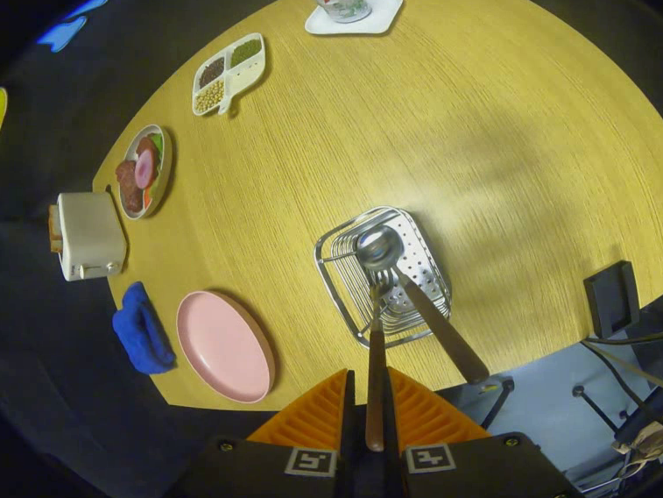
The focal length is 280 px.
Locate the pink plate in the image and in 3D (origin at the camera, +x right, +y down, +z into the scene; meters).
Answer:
(225, 345), at (-0.172, 0.171, 0.401)

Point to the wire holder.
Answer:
(384, 276)

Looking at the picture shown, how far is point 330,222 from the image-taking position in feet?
1.02

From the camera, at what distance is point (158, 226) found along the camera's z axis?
0.48 meters

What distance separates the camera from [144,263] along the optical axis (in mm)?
509

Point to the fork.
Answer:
(375, 373)

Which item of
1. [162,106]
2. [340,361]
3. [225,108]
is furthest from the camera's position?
[162,106]

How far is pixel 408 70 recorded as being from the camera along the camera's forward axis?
0.26m

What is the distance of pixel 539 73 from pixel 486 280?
287mm

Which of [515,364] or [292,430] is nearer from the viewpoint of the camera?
[292,430]

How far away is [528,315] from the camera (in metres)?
0.22

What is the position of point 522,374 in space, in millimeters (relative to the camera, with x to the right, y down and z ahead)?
(751, 587, 832)

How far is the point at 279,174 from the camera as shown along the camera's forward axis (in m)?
0.34

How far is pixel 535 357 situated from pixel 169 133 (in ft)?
2.35

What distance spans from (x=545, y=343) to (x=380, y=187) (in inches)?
10.14

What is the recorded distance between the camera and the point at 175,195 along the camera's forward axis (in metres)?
0.45

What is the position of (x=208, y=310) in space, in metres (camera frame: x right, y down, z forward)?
(-0.196, 0.109, 0.407)

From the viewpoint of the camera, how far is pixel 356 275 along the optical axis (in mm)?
282

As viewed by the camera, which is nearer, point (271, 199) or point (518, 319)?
point (518, 319)

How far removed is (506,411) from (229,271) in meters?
1.28
